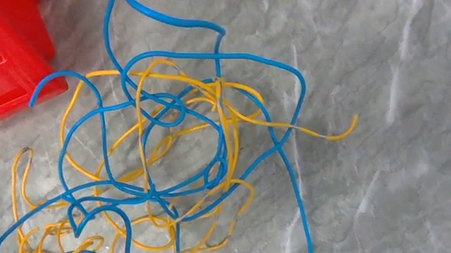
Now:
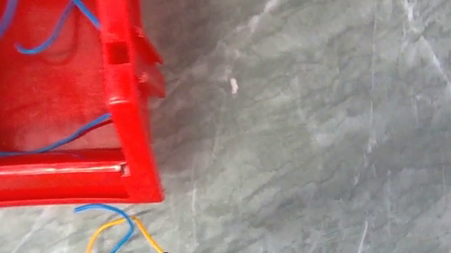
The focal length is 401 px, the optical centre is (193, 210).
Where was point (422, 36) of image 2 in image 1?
out of view
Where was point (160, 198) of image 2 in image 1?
[59, 84]
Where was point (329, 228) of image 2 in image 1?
[256, 68]
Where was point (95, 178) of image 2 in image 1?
out of view
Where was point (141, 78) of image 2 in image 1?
out of view
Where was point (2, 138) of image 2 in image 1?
out of view
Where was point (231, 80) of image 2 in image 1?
out of view
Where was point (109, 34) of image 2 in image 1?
out of view
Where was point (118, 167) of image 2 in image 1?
out of view
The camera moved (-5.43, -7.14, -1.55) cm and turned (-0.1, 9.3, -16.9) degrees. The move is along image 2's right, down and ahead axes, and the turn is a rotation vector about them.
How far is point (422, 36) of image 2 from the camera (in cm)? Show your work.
Same point in image 1: out of view, so can't triangulate
Estimated depth ≈ 19.4 cm
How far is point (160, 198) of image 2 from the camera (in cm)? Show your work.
Same point in image 1: (59, 84)
Lens distortion: small
Without the rotation = (59, 84) rotated by (0.1, -9.3, 16.9) degrees = (30, 30)
Parallax in y = 30 - 198 = -168 px
Pixels from centre = 30 - 210 = -180 px
Depth = (focal length · move down - pixels from centre · move ahead) / parallax = (401 · (-7.14) - (-180) · (-1.55)) / (-168) = (-2863.14 - 279) / (-168) = -3142.14 / (-168) = 18.7 cm
